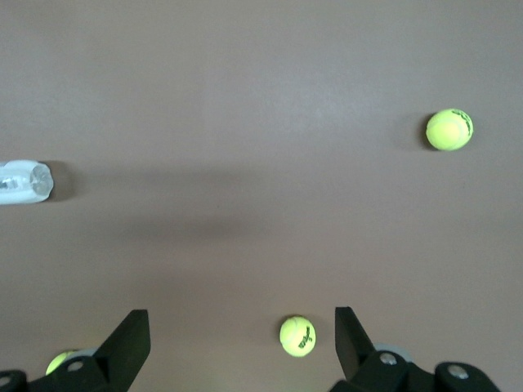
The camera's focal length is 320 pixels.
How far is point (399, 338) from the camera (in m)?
0.64
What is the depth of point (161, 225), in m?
0.60
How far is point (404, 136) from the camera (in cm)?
55.5
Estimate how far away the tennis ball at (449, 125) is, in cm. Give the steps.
Real size ≈ 6.7 cm
Endpoints: (449, 109), (449, 150)
Apparent size = 150 - 109 = 41 px
Depth = focal length * real size / apparent size = 320 * 6.7 / 41 = 52.3 cm
